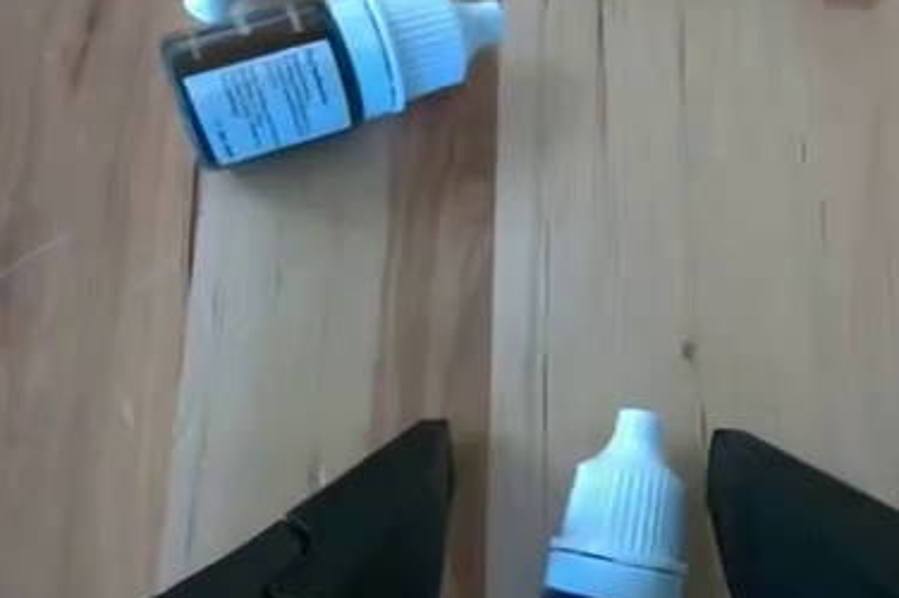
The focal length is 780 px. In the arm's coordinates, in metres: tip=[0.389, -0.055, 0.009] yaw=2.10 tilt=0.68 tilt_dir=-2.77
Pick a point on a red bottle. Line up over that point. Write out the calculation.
Red bottle: at (603, 589)
Where the gripper would land: (593, 466)
Gap right in the picture ≈ 0.001 m
Gap up in the picture ≈ -0.017 m
Picture right, in the arm's axes = (cos(yaw), sin(yaw)) = (cos(2.10), sin(2.10)) = (-0.505, 0.863)
Picture up, in the arm's axes = (-sin(yaw), cos(yaw)) = (-0.863, -0.505)
Move = gap right × picture right + gap up × picture up = 0.001 × (-0.505, 0.863) + (-0.017) × (-0.863, -0.505) = (0.014, 0.009) m
Target = tip + move = (0.389, -0.055) + (0.014, 0.009) = (0.403, -0.046) m
Length of the move = √(0.014² + 0.009²) = 0.017 m
Lined up before the move (within 0.02 m)? 0.017 < 0.02, so yes
